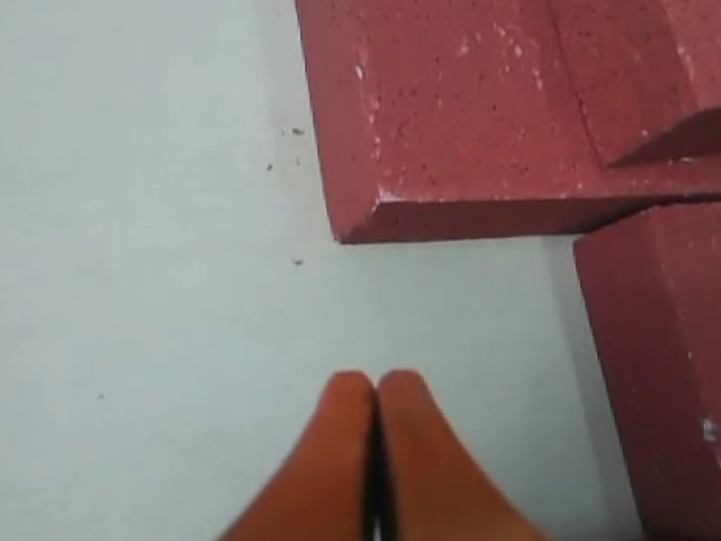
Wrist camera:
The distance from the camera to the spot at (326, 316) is 11.1 in.
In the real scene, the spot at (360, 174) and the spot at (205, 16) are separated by 3.8 in, point to point.
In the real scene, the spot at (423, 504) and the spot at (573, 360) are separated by 9.8 in, point to point.
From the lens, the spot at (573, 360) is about 12.5 in away.
